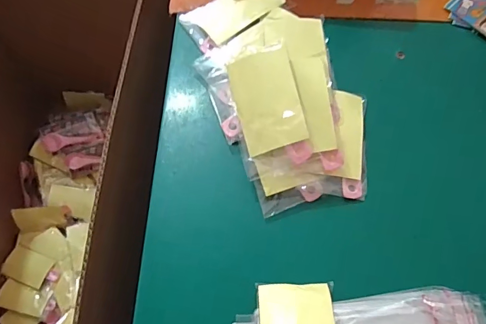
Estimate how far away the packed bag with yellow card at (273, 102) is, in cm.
36.2
